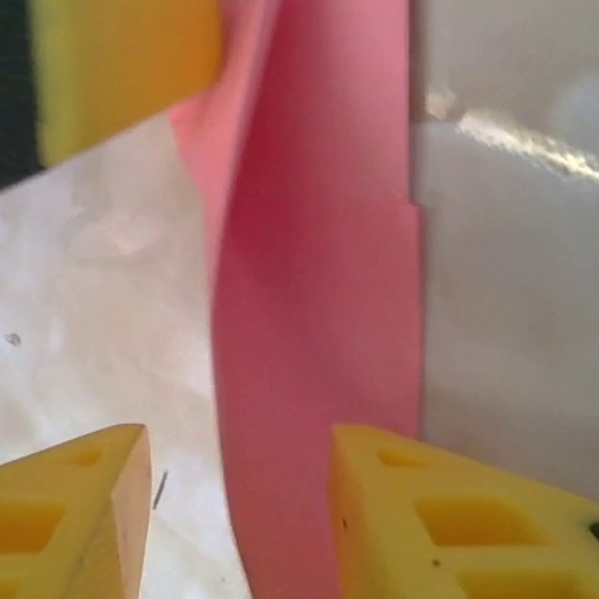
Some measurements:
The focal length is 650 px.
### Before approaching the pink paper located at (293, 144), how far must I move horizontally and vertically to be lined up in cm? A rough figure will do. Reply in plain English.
The lateral and vertical move bringing the gripper in line with the pink paper is 1 centimetre right and 3 centimetres up.

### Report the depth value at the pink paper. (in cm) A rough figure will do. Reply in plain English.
Along the camera's viewing axis, the pink paper is 11 centimetres out.

